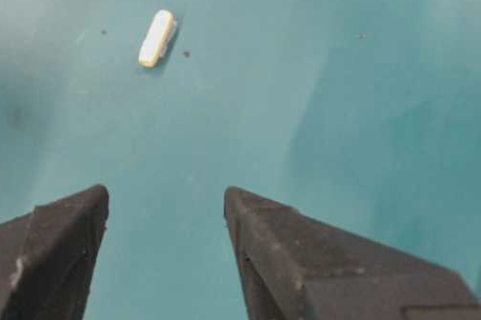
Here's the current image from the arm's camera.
### What's the depth to the rod (inches)? A rough figure will do. Reply in plain English.
Close to 10 inches.

### how long is the rod
Answer in inches. A rough figure will do. Reply in plain English.
That's around 1 inch.

